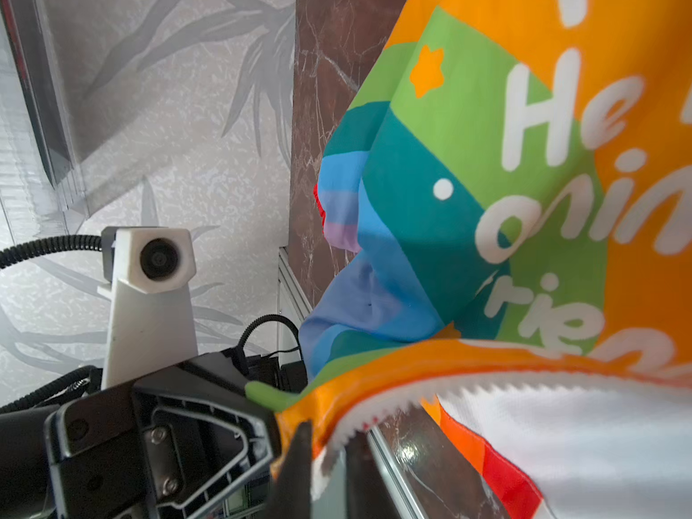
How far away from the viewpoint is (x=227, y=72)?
0.490 metres

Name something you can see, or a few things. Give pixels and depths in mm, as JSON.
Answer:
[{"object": "white zipper teeth", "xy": [394, 406], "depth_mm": 88}]

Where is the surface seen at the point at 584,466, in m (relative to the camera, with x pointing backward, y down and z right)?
(-0.141, 0.086, 0.106)

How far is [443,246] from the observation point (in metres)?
0.129

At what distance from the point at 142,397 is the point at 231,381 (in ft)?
0.137

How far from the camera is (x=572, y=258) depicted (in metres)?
0.116

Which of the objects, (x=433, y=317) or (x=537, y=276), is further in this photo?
(x=433, y=317)

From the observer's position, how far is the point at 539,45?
0.295ft

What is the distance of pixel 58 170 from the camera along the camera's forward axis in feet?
1.251

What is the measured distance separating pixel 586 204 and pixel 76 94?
610 millimetres

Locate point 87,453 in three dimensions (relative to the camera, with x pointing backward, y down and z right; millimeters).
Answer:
(-121, 78, -111)

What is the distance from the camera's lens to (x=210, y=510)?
0.385 ft

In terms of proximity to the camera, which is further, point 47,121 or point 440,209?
point 47,121

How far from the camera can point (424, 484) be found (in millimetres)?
254

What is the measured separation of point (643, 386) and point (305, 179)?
424 millimetres

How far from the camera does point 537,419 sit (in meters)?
0.160

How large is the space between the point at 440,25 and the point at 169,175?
21.33 inches

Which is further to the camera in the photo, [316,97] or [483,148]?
[316,97]
